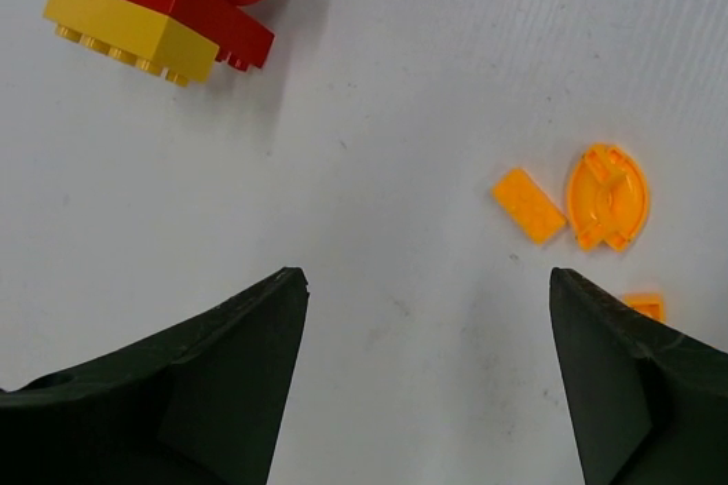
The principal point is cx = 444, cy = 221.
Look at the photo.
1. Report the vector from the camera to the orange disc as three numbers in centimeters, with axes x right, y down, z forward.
(6.6, -1.0, 21.7)
